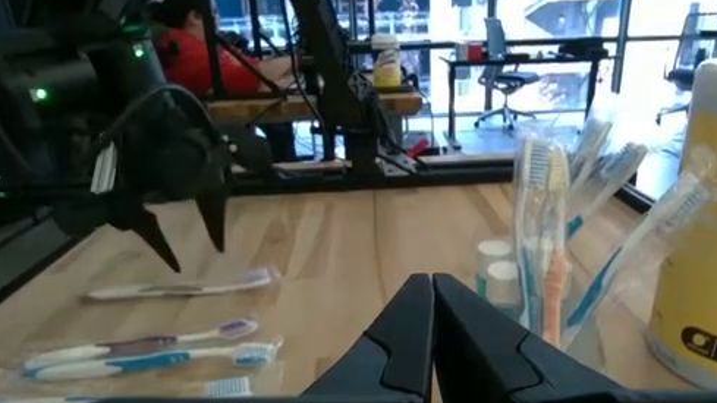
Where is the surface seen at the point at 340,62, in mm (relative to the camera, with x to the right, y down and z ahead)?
(-22, -188, 654)

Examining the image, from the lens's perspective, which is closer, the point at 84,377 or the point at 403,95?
the point at 84,377

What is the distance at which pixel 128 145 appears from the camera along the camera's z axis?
387mm

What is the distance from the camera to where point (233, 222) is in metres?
0.649

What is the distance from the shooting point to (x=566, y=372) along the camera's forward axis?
0.198 ft

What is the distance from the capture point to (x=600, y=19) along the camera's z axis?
14.170 ft

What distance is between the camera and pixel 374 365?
0.064m

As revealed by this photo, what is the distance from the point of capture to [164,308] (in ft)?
1.483

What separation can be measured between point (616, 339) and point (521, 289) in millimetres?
149

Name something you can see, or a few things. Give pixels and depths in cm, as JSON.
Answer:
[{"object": "station", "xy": [550, 236], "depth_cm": 27.2}]

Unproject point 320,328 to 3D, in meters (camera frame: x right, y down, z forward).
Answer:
(-0.032, 0.109, 0.408)

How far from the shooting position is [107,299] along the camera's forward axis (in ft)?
1.553

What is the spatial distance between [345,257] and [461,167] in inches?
13.05

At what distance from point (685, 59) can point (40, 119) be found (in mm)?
5031

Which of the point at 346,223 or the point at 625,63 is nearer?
the point at 346,223

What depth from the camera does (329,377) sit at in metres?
0.062

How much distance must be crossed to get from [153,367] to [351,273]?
0.204 metres

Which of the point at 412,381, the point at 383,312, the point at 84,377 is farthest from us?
the point at 84,377
